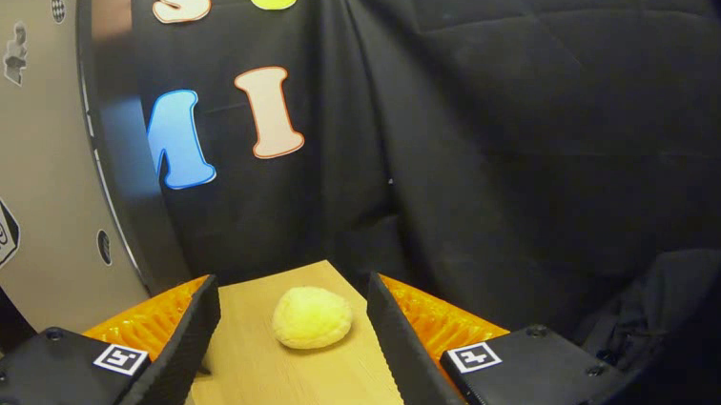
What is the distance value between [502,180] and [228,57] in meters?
0.871

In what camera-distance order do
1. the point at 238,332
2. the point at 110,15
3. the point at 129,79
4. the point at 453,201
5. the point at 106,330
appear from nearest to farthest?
the point at 106,330 → the point at 110,15 → the point at 129,79 → the point at 238,332 → the point at 453,201

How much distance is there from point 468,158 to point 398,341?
733 millimetres

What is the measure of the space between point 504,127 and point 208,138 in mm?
797

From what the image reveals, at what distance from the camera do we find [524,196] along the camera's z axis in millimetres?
695

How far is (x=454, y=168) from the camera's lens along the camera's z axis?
796mm

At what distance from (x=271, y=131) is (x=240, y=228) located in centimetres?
35.2

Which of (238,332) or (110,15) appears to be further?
(238,332)

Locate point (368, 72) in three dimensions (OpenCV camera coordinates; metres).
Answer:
(0.041, -0.455, 0.881)

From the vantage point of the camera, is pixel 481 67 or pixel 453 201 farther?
pixel 453 201

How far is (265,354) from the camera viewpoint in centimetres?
56.8

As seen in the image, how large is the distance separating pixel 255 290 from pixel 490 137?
0.781m

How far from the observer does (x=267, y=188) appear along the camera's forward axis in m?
0.906

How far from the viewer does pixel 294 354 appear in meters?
0.576

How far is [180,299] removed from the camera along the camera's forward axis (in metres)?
0.113

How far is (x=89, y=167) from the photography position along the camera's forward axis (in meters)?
0.241

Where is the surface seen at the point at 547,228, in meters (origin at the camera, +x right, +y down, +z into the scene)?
(0.482, 0.094, 0.672)

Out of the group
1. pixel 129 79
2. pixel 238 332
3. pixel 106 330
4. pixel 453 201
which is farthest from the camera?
pixel 453 201

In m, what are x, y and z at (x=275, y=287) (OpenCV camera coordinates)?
(-0.229, 0.282, 0.822)

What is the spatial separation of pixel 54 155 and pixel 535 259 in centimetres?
95.1

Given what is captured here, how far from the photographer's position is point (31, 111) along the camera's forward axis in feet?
0.427

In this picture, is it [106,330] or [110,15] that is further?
[110,15]

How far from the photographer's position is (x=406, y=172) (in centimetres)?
88.2
